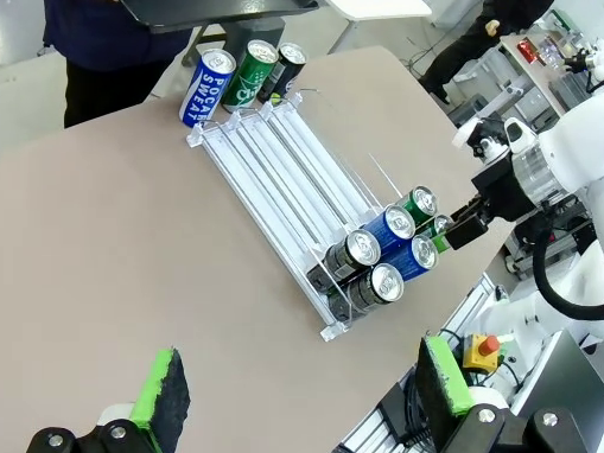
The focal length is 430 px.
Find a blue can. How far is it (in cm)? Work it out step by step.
Pixel: (215, 70)
Opposite edges: (191, 81), (221, 96)
Size in pixels = sqrt((221 - 191)^2 + (96 - 81)^2) = 34 px
Physical size ≈ 5.0 cm
Depth = focal length * physical size / size in pixels = 430 * 5.0 / 34 = 63.2 cm
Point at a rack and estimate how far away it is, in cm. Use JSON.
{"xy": [305, 198], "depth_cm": 70.0}
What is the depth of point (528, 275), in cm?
236.2
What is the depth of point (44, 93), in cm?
158.7
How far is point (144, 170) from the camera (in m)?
0.606
